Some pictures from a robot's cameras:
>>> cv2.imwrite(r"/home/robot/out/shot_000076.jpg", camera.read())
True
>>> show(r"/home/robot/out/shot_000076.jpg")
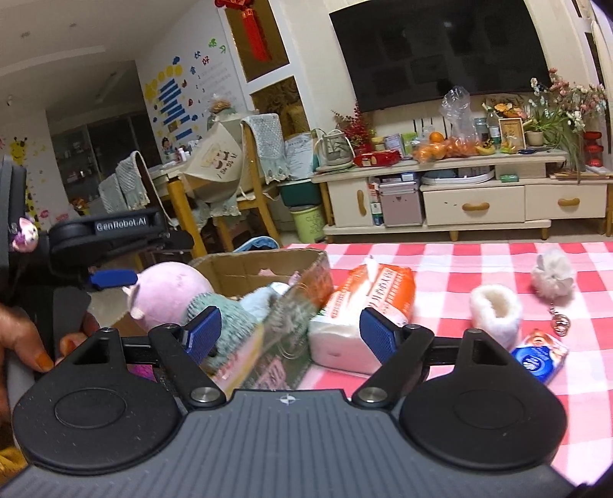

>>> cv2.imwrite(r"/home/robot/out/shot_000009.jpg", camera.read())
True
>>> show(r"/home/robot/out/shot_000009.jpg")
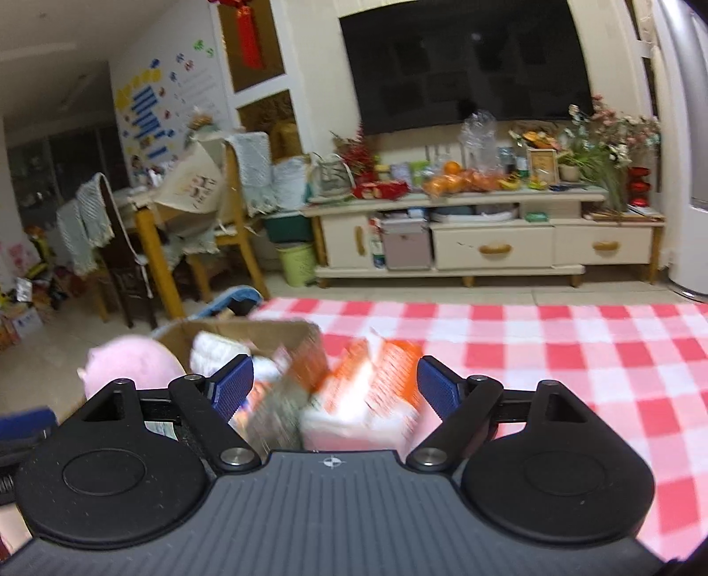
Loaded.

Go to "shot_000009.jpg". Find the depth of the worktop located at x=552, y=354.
0.3 metres

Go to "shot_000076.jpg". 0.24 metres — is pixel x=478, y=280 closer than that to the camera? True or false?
false

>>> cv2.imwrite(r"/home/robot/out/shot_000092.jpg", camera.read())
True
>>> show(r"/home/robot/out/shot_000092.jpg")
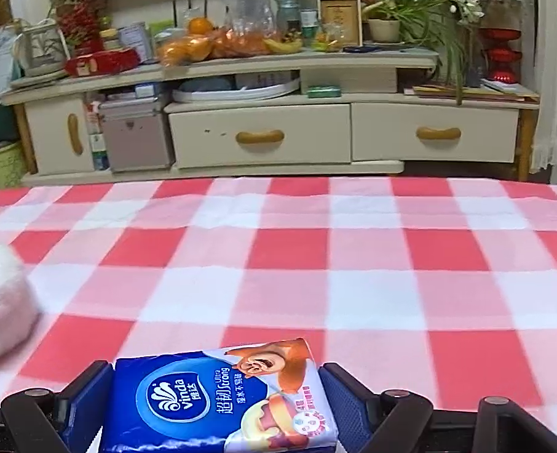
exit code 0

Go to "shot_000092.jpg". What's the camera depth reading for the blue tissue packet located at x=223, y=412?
0.1 metres

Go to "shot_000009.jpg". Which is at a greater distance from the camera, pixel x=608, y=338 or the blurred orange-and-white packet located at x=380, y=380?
pixel x=608, y=338

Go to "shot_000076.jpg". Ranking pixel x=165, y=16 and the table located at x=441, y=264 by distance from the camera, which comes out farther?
pixel x=165, y=16

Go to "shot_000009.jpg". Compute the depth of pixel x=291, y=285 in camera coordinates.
1.7 metres

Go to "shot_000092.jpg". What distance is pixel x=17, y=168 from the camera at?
1.4 metres

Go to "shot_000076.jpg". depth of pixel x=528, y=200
0.9 metres

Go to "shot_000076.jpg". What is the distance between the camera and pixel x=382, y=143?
1.4 metres

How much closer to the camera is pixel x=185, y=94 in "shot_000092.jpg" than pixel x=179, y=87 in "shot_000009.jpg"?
0.6 metres

